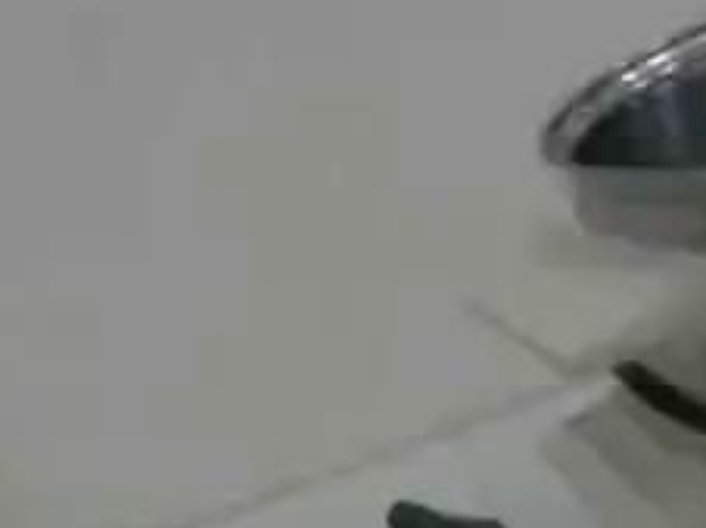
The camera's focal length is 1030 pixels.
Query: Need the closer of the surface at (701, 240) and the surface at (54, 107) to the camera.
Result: the surface at (701, 240)
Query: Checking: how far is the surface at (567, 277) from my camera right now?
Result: 285mm
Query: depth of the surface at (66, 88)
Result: 615mm
